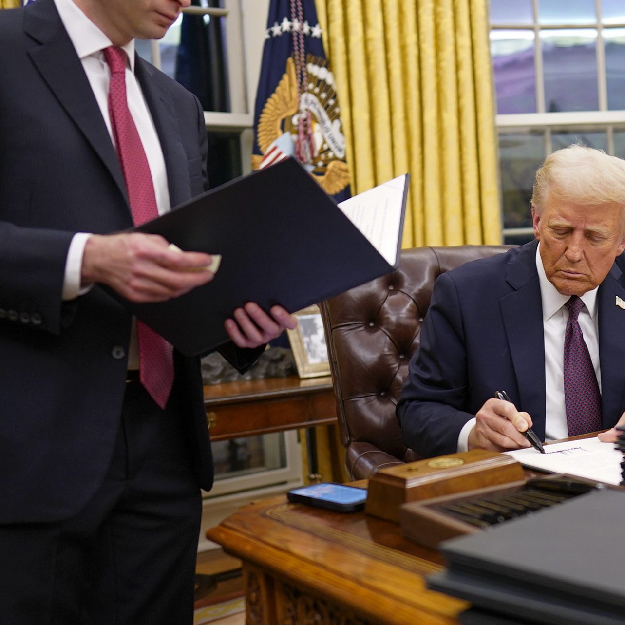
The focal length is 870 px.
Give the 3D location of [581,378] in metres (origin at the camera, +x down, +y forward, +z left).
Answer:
(0.14, 1.79, -0.56)

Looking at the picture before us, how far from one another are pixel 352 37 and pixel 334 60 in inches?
4.5

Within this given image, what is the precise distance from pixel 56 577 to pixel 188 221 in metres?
0.57

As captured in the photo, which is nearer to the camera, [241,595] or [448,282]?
[448,282]

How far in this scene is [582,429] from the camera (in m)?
1.78

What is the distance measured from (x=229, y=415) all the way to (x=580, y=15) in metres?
2.57

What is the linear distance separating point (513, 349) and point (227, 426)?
1.30 m

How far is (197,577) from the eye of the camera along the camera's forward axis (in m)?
3.21

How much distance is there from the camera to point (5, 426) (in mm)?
1226

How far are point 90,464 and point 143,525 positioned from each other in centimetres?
19

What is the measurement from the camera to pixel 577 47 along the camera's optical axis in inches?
157

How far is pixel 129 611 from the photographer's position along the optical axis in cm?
142

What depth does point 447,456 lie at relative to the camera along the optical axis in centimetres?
116

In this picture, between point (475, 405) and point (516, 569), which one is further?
point (475, 405)

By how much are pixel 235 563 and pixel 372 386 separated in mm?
1498

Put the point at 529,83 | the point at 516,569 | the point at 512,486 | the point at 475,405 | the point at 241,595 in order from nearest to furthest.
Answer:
the point at 516,569 < the point at 512,486 < the point at 475,405 < the point at 241,595 < the point at 529,83

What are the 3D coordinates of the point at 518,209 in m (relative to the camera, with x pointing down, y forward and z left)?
(-0.47, 3.90, -0.94)

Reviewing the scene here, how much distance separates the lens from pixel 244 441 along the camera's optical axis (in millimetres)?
3764

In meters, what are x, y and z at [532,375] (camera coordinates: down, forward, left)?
(0.13, 1.79, -0.46)

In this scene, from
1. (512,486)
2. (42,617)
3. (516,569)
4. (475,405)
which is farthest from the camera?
(475,405)

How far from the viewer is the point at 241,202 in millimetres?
1087

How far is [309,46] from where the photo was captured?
10.9 feet

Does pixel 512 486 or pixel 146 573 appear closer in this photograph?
pixel 512 486
